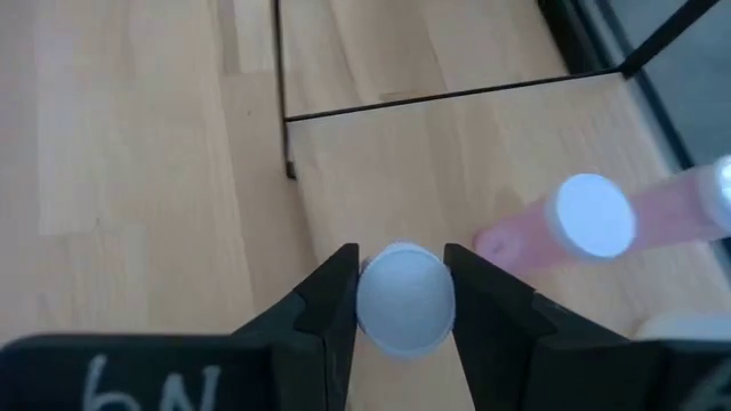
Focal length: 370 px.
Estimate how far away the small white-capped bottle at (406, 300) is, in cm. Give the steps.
Physical span ≈ 2.7 cm
Opposite edges: (406, 243), (406, 356)
Apparent span = 356 - 243 = 113 px
Depth = focal length * physical span / apparent span = 370 * 2.7 / 113 = 8.8 cm
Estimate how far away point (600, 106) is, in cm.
20.6
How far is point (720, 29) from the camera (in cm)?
104.6
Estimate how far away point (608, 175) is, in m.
0.191
